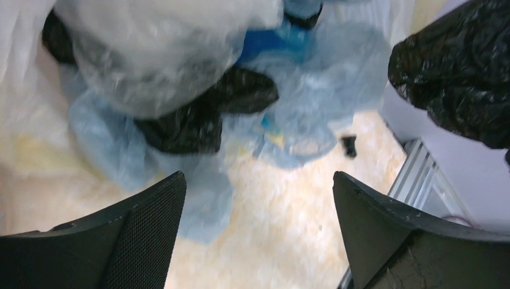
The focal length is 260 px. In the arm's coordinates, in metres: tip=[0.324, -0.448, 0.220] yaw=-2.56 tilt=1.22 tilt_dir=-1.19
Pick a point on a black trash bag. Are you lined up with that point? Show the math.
Black trash bag: at (448, 68)
Where the gripper would land if lowered vertically: (206, 195)
Offset right in the image ≈ 0.088 m
Offset up in the image ≈ 0.062 m
Image right, in the arm's axes = (cos(yaw), sin(yaw)) = (cos(-2.56), sin(-2.56)) = (-0.836, -0.549)
Image up, in the arm's axes = (-sin(yaw), cos(yaw)) = (0.549, -0.836)
Move = offset right × image right + offset up × image up = 0.088 × (-0.836, -0.549) + 0.062 × (0.549, -0.836) = (-0.040, -0.100) m
Target = tip + move = (0.324, -0.448) + (-0.040, -0.100) = (0.284, -0.548) m
Distance to move = √((-0.040)² + (-0.100)²) = 0.108 m
Lined up (within 0.02 m)? 0.108 ≥ 0.02, so no
